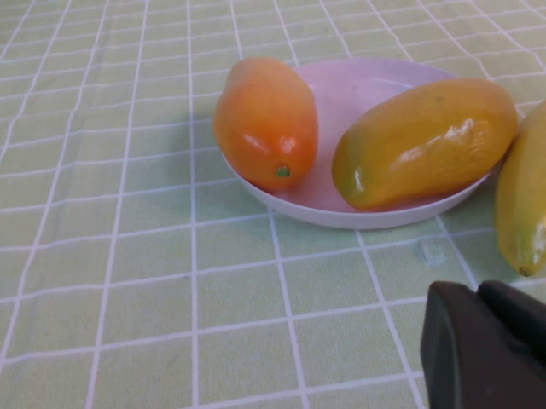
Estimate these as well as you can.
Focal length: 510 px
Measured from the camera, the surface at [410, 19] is 50.0 cm away.
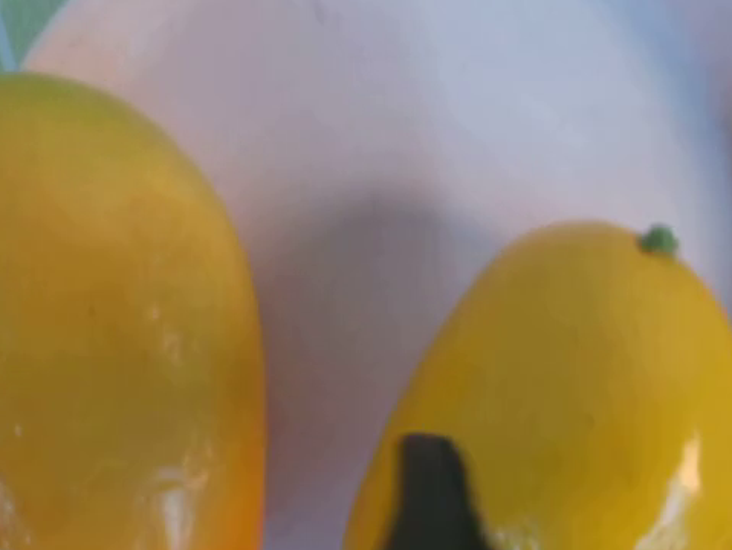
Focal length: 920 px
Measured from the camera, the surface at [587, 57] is 20.1 cm away.
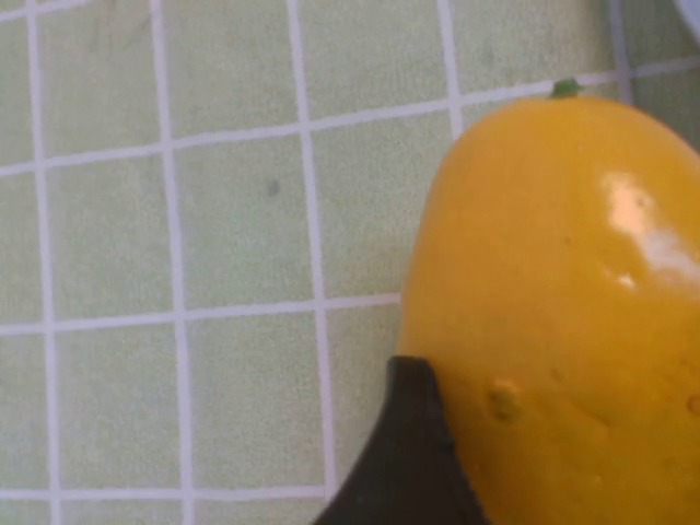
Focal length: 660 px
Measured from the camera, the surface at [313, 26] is 16.9 cm away.
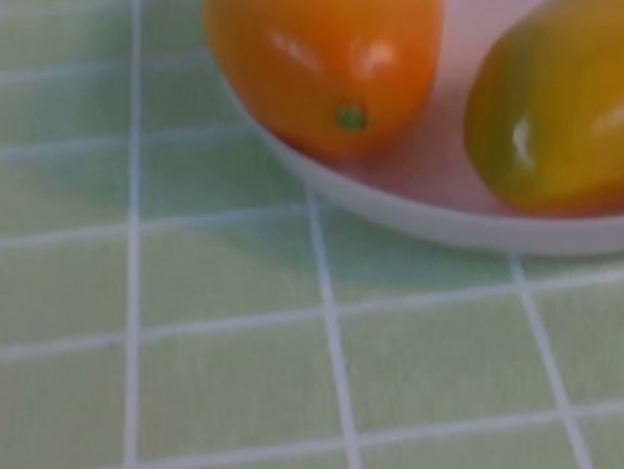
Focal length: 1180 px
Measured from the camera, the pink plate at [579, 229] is 28.2 cm away.
